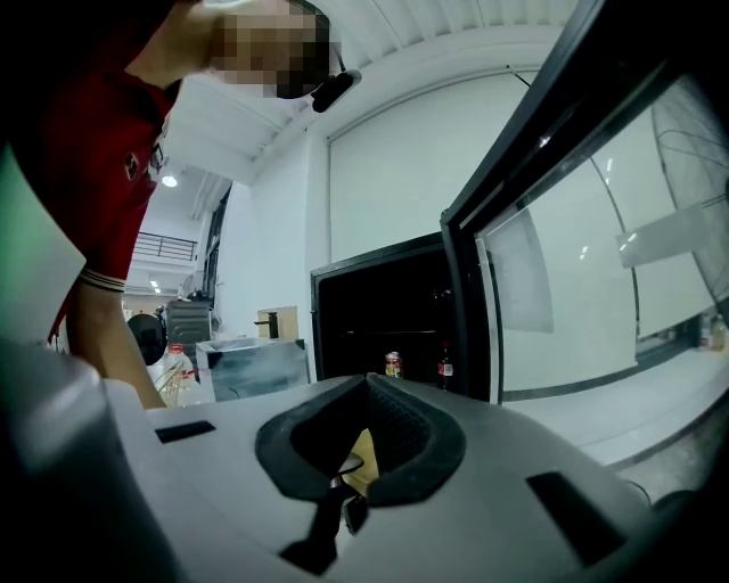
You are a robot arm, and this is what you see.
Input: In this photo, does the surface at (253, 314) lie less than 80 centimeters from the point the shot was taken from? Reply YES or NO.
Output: NO
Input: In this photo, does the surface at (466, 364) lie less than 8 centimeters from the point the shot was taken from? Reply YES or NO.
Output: NO
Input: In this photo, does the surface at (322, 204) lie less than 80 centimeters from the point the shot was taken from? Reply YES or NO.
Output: NO
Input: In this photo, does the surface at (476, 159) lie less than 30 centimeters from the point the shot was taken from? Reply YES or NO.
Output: NO
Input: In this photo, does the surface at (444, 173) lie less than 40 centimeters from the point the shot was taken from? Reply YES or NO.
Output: NO
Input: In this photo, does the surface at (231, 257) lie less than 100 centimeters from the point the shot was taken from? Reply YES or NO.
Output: NO
